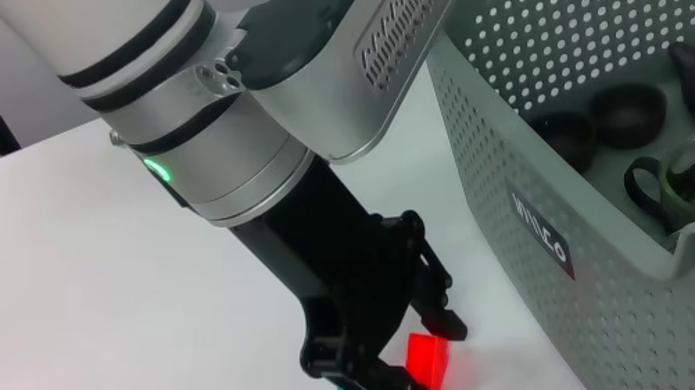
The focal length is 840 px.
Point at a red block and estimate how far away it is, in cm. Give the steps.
Position in the image: (426, 350)
Edge pixels: (422, 383), (430, 335)
Span in the image = sqrt((430 - 422)^2 + (383 - 335)^2) = 49 px
Real span: about 2.3 cm
Distance from the camera = focal length * real span / span in the image = 840 * 2.3 / 49 = 39.4 cm
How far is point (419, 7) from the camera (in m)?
0.293
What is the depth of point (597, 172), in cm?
51.1
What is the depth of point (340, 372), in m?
0.330
